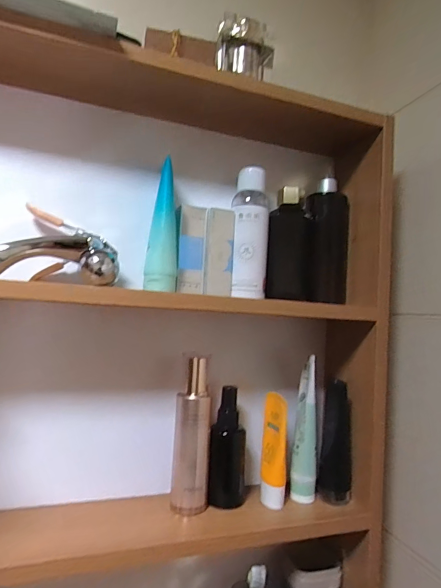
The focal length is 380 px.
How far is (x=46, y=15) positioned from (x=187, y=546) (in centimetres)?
52.4

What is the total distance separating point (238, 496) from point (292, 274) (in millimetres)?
277

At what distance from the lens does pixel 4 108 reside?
0.486 m

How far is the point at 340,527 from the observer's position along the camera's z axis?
0.441 m

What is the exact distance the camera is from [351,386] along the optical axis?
480 millimetres

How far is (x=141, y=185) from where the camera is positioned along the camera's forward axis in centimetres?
50.9

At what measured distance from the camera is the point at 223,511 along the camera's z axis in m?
0.432

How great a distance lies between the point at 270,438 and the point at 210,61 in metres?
0.442

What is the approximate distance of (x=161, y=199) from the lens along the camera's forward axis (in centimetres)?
43.3

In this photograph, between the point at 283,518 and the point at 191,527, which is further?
the point at 283,518

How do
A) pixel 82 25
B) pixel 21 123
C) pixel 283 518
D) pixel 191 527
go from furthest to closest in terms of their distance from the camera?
pixel 21 123 > pixel 283 518 > pixel 191 527 > pixel 82 25

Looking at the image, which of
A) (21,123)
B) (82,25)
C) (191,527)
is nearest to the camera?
(82,25)

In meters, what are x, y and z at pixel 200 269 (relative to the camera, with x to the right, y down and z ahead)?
(-0.025, -0.030, 0.462)

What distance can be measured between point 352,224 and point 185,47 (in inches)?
11.58

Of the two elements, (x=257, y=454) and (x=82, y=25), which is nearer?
(x=82, y=25)

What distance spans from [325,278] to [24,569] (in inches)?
17.37

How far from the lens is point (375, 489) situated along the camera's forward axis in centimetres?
44.8

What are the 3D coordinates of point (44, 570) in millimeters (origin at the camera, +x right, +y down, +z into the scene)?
(-160, 251, 345)

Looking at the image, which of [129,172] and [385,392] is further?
[129,172]

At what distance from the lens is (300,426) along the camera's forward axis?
476 mm

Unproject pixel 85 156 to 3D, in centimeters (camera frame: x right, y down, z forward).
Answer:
(-18.4, -18.6, 51.6)

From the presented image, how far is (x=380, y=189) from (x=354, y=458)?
337 millimetres

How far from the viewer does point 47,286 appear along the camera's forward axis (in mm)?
359
